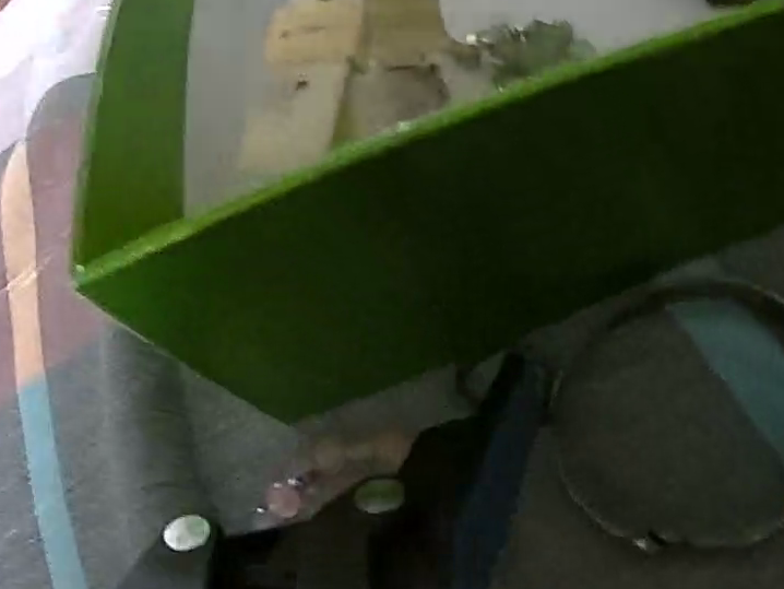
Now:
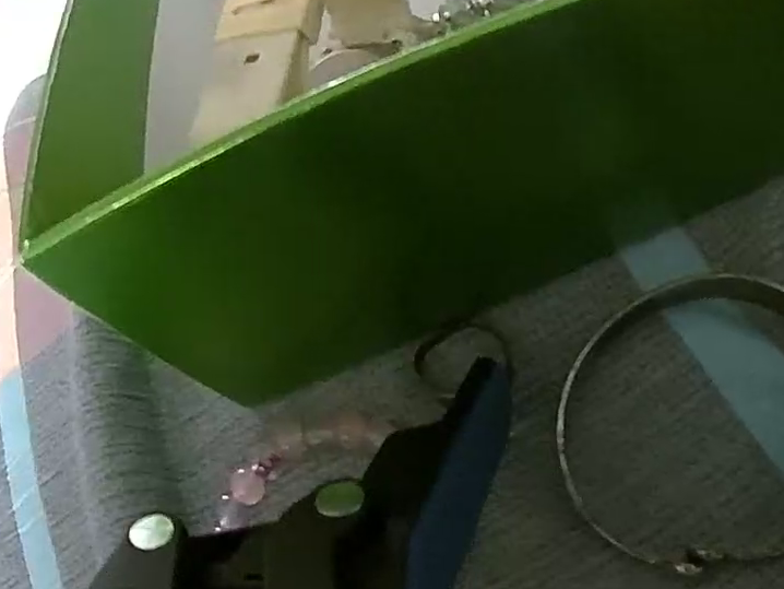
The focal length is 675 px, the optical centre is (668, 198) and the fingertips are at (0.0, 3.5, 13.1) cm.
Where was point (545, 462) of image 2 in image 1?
[579, 476]
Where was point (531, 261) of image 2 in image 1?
[570, 288]
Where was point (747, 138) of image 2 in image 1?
[781, 176]
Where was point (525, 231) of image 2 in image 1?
[570, 260]
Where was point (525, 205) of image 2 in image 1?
[573, 237]
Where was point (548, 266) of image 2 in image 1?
[586, 292]
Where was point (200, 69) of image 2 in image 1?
[244, 89]
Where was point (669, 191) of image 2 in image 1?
[704, 224]
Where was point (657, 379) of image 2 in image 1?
[684, 396]
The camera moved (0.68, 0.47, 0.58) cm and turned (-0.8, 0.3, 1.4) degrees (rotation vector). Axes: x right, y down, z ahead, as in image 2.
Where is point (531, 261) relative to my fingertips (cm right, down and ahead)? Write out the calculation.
In image 1: (570, 288)
Lens distortion: small
Corrected for the turn = (570, 288) rotated by (0.8, -0.3, -1.4) degrees = (569, 281)
Shift in x = 569 - 531 = 38 px
Pixels from centre = 569 - 668 = -99 px
Depth = (focal length · move right - pixels from centre · move ahead) / shift = (675 · 0.68 - (-99) · 0.58) / 38 = (459 - (-57.42)) / 38 = 516.42 / 38 = 13.6 cm
Right of the camera = (x - centre x) · depth / focal length = (531 - 668) · 13.6 / 675 = -2.8 cm
Down from the camera = (y - centre y) · depth / focal length = (261 - 198) · 13.6 / 675 = 1.3 cm
From the fingertips = (right, down, depth) - fingertips = (-2.8, 1.3, 13.6) - (0.0, 3.5, 13.1) = (-2.8, -2.2, 0.5) cm
Between the fingers? no
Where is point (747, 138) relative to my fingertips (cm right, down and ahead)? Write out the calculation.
In image 1: (781, 176)
Lens distortion: small
Corrected for the turn = (781, 176) rotated by (0.8, -0.3, -1.4) degrees = (777, 164)
Shift in x = 777 - 747 = 30 px
Pixels from centre = 777 - 668 = 109 px
Depth = (focal length · move right - pixels from centre · move ahead) / shift = (675 · 0.68 - 109 · 0.58) / 30 = (459 - 63.22) / 30 = 395.78 / 30 = 13.2 cm
Right of the camera = (x - centre x) · depth / focal length = (747 - 668) · 13.2 / 675 = 1.5 cm
Down from the camera = (y - centre y) · depth / focal length = (138 - 198) · 13.2 / 675 = -1.2 cm
From the fingertips = (right, down, depth) - fingertips = (1.5, -1.2, 13.2) - (0.0, 3.5, 13.1) = (1.5, -4.7, 0.1) cm
Between the fingers? no
